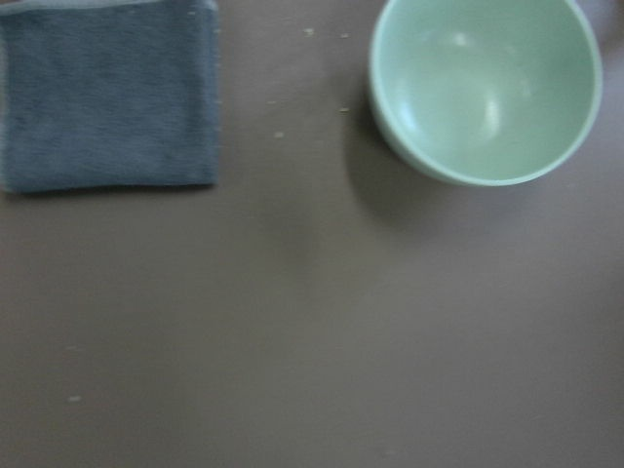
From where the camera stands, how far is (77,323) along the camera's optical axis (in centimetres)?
26.4

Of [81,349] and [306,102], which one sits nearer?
[81,349]

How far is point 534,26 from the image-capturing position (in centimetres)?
28.1

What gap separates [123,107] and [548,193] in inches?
11.08

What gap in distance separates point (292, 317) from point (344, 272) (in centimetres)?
4.3

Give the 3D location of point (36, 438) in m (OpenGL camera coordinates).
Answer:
(-0.157, -0.117, -0.255)

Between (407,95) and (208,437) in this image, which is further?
(407,95)

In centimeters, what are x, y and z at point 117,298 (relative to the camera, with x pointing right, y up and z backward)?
(-11.6, -3.9, -26.8)

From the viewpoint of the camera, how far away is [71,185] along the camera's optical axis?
0.871 ft

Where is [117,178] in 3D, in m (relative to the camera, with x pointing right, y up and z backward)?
(-0.116, 0.032, -0.268)

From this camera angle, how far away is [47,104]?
0.27 m

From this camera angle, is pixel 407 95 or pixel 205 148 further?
pixel 407 95

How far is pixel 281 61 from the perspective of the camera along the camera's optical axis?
0.29 m

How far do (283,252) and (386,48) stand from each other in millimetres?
139

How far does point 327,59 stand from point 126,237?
171mm

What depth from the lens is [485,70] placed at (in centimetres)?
30.6

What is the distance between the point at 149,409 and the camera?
26.4 centimetres

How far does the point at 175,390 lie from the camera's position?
0.27m

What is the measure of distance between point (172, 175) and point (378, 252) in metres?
0.14

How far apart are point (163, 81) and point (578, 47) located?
24.9 cm

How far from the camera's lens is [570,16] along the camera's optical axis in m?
0.27
